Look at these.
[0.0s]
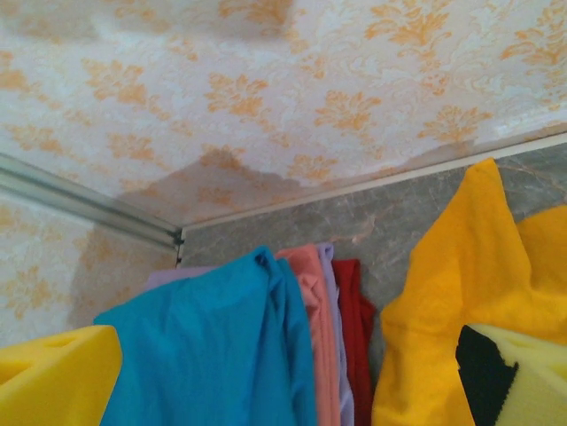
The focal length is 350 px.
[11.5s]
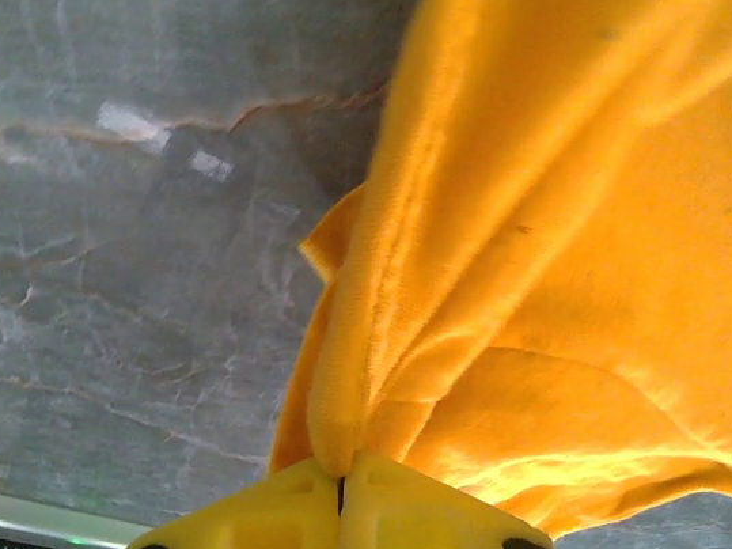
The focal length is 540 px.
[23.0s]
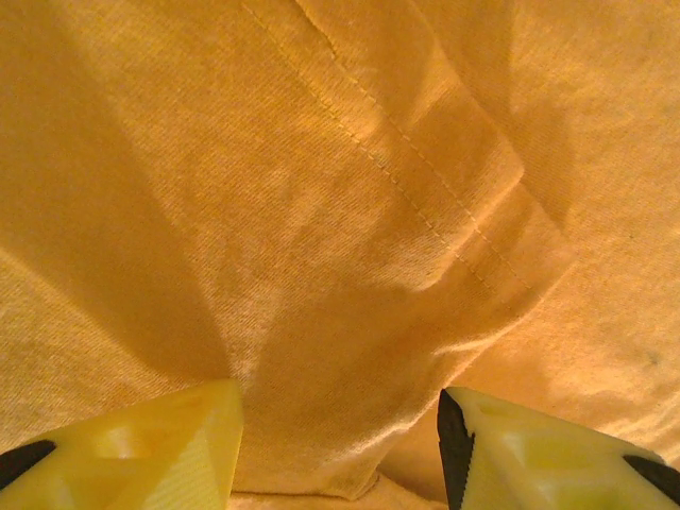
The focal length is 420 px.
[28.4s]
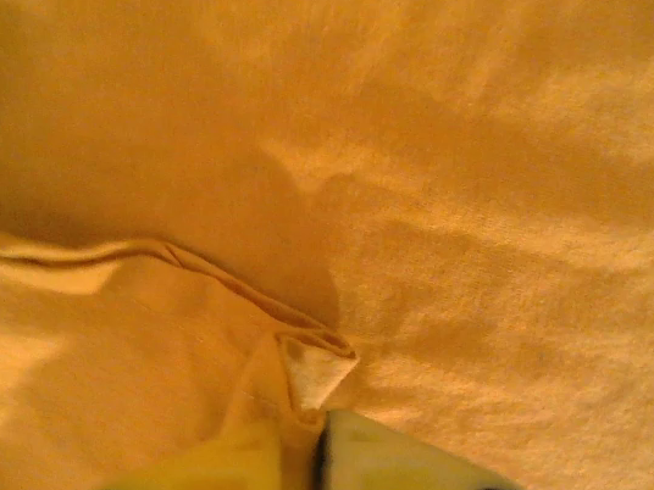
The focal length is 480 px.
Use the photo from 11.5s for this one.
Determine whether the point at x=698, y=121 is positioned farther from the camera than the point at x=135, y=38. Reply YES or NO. YES
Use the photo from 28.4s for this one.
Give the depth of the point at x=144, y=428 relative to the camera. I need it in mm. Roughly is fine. about 117 millimetres
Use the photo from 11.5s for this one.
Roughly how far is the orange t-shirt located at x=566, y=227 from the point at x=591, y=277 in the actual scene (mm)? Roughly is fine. about 20 millimetres
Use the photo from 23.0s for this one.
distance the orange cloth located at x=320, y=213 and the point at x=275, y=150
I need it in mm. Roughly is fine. about 15 millimetres
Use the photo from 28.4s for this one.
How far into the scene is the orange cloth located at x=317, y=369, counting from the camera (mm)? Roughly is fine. about 104 millimetres
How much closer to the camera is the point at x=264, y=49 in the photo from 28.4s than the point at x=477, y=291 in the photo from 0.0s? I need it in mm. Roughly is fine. 177 millimetres
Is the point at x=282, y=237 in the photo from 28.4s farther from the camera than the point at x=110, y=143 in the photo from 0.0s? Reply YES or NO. NO
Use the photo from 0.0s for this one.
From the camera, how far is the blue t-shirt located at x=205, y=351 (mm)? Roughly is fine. about 255 millimetres
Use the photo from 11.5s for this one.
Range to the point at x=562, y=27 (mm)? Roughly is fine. about 102 millimetres
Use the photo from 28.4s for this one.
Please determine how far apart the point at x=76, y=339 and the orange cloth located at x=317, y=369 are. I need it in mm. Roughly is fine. about 59 millimetres
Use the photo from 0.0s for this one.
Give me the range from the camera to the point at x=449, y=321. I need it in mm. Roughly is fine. about 268 millimetres
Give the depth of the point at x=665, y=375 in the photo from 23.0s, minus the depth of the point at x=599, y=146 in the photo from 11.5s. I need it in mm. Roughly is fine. 23 millimetres
